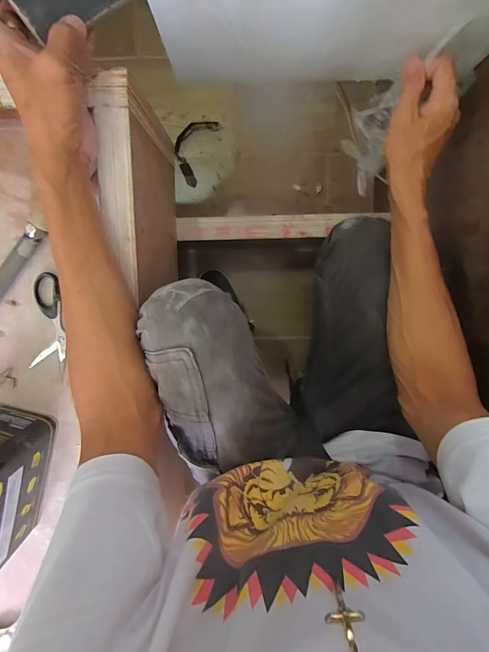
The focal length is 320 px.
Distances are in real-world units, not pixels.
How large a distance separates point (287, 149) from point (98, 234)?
1.785 feet

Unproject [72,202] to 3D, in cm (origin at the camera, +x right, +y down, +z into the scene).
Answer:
(-15.4, -11.1, 28.7)

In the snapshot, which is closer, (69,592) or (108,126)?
(69,592)

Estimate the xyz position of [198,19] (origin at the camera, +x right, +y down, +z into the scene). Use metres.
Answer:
(-0.043, -0.290, 0.299)

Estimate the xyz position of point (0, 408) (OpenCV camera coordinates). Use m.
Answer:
(-0.296, 0.100, 0.397)

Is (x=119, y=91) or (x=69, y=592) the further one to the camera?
(x=119, y=91)

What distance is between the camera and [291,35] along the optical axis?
0.328 meters

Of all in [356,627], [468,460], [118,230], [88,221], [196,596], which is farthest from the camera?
[118,230]

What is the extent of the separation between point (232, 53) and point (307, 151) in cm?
39.3

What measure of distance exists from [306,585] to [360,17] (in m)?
0.474

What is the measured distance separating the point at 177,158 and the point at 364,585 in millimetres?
754

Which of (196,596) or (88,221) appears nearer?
(196,596)

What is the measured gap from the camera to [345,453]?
427mm

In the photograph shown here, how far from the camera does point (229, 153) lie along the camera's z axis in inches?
27.75

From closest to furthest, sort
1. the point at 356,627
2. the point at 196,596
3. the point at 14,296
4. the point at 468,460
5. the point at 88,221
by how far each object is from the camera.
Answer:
the point at 356,627
the point at 196,596
the point at 468,460
the point at 88,221
the point at 14,296

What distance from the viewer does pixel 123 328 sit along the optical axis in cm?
30.2

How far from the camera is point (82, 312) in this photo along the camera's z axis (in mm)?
287

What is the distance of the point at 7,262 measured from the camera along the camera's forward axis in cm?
37.7

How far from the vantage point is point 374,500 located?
27.4 cm

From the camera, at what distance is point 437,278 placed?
0.354m

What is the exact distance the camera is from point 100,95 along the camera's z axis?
0.314m

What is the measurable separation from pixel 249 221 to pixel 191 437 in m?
0.354

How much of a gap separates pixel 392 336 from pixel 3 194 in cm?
48.3
